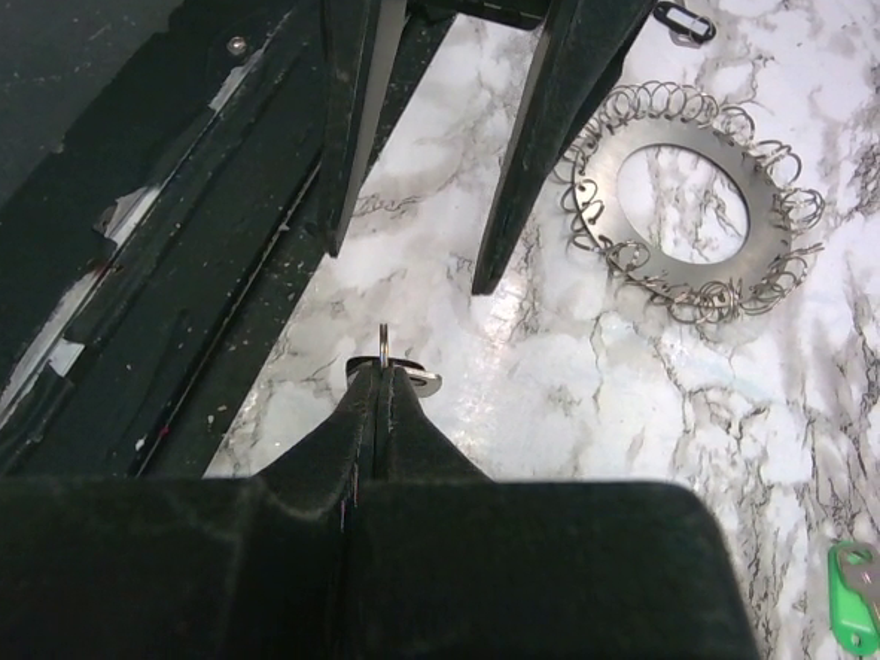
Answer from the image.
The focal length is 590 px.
### From the jaws, how far left or right is the silver key at 858,559?
1) right: 8.8 inches 2) left: 8.8 inches
1

